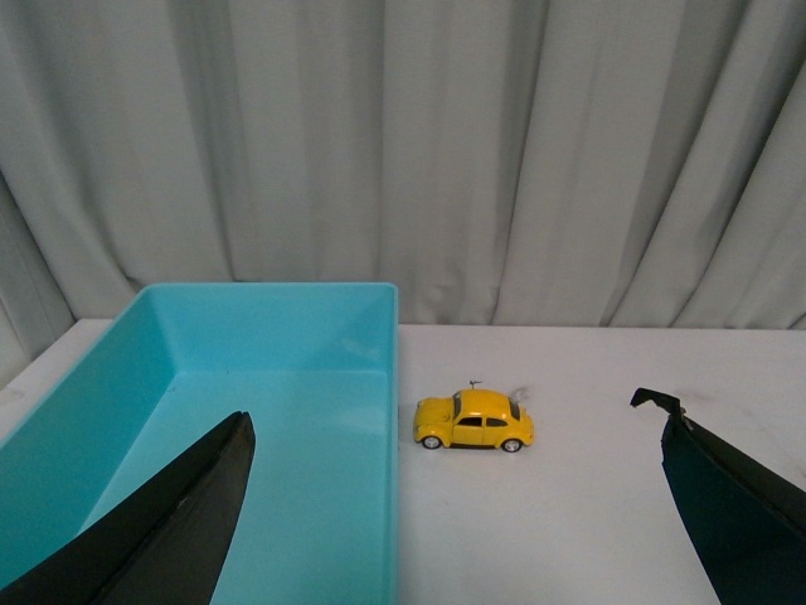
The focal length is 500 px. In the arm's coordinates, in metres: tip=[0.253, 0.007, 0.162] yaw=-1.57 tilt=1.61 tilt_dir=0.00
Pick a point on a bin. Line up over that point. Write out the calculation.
Bin: at (309, 466)
Spot straight below the gripper: below the image
Offset right in the image ~ -0.080 m
Offset up in the image ~ 0.233 m
Image right, in the arm's axes = (cos(yaw), sin(yaw)) = (cos(-1.57), sin(-1.57)) = (0.001, -1.000)
Image up, in the arm's axes = (-sin(yaw), cos(yaw)) = (1.000, 0.001)
Move = offset right * image right + offset up * image up = -0.080 * (0.001, -1.000) + 0.233 * (1.000, 0.001) = (0.233, 0.080) m
Target = tip + move = (0.253, 0.007) + (0.233, 0.080) = (0.486, 0.087) m
Length of the move = sqrt(0.233**2 + 0.080**2) = 0.246 m
Lined up before moving (within 0.02 m)? 0.246 >= 0.02, so no
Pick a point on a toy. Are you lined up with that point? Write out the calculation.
Toy: at (474, 421)
Spot straight below the gripper: below the image
Offset right in the image ~ 0.058 m
Offset up in the image ~ 0.253 m
Image right, in the arm's axes = (cos(yaw), sin(yaw)) = (cos(-1.57), sin(-1.57)) = (0.001, -1.000)
Image up, in the arm's axes = (-sin(yaw), cos(yaw)) = (1.000, 0.001)
Move = offset right * image right + offset up * image up = 0.058 * (0.001, -1.000) + 0.253 * (1.000, 0.001) = (0.253, -0.058) m
Target = tip + move = (0.253, 0.007) + (0.253, -0.058) = (0.506, -0.051) m
Length of the move = sqrt(0.253**2 + (-0.058)**2) = 0.260 m
Lined up (within 0.02 m)? 0.260 >= 0.02, so no
